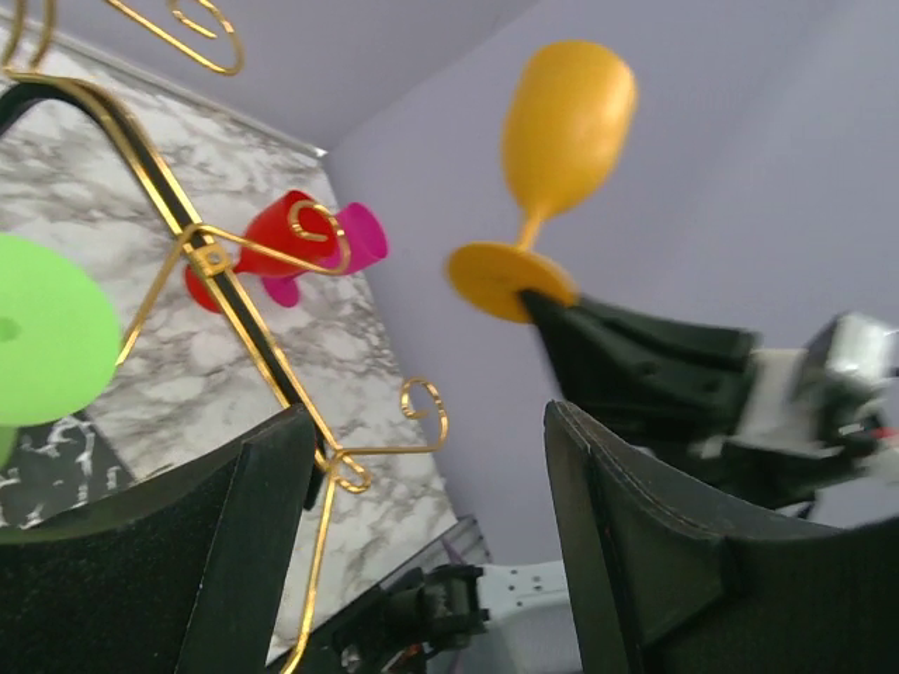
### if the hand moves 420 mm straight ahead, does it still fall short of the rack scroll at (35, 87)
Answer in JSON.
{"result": false}

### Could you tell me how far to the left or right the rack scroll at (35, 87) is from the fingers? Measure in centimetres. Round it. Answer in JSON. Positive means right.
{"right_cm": -20}

